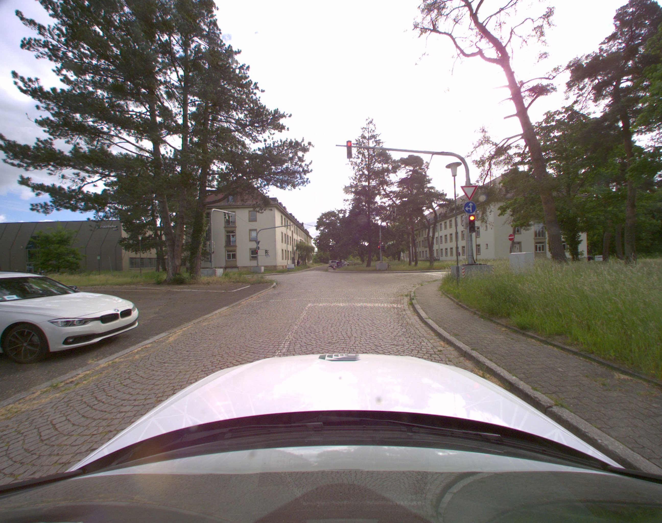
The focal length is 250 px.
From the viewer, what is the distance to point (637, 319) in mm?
3479

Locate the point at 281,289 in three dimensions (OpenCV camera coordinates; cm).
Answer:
(-313, 171, 1441)

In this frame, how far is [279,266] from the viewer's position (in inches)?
1838

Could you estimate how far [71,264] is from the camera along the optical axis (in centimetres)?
3350

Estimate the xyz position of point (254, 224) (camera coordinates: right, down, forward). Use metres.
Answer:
(-14.80, -6.40, 45.35)

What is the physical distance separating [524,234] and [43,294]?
187 ft

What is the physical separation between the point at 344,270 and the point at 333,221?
59.9 feet

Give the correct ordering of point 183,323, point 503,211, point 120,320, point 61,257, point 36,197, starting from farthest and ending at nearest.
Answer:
point 61,257, point 503,211, point 36,197, point 183,323, point 120,320

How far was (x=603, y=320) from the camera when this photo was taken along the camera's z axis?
3764 mm

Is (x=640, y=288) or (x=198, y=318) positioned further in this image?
(x=198, y=318)

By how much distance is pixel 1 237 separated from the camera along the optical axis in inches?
1796

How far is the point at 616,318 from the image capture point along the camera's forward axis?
12.1 ft

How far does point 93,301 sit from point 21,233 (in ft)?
220

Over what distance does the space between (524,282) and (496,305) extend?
1298mm

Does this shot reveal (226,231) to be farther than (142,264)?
No

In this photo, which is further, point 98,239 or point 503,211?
point 98,239

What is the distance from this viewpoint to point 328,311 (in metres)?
7.47

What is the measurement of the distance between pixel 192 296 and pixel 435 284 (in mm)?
12861

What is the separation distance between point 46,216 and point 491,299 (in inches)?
856

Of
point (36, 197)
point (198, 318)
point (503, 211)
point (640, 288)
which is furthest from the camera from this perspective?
point (503, 211)

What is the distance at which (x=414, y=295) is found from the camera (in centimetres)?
1014

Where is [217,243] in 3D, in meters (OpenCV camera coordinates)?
(-21.62, -3.02, 45.22)

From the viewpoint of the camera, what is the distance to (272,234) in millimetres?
45269
